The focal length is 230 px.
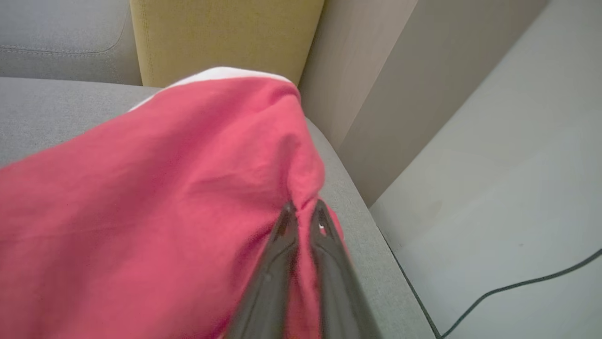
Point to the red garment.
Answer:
(141, 198)

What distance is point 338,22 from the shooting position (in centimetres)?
39.0

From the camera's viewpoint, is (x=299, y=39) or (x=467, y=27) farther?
(x=299, y=39)

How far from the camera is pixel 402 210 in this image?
0.612 metres

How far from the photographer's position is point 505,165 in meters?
0.413

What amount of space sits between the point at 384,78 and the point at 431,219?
0.362 metres

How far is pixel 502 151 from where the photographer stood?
0.416m

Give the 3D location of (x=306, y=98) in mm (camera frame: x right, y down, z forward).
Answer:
(11, -197, 507)

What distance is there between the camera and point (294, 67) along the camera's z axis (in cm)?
45.9

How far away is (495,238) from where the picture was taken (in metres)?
0.434

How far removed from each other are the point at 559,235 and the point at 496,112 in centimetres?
23.2

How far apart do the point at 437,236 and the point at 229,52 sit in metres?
0.575

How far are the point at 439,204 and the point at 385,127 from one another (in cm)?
23.8

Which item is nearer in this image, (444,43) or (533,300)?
(444,43)

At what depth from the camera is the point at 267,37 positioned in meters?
0.393

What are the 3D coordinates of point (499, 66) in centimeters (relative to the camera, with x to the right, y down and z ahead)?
(36.0, -22.1, 40.5)

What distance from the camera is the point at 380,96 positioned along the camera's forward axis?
1.208 ft

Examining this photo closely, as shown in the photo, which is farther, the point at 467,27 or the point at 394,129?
the point at 394,129
